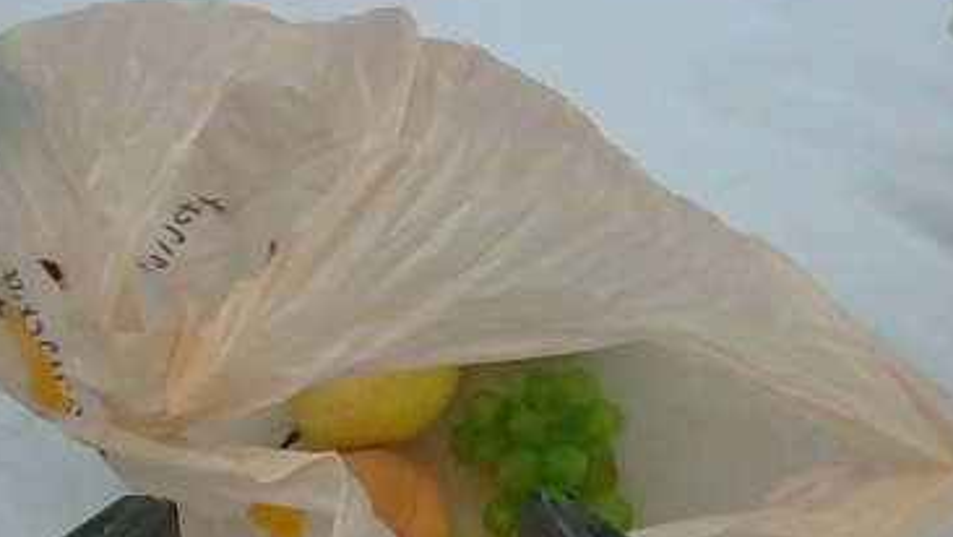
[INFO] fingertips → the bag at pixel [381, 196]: 10 centimetres
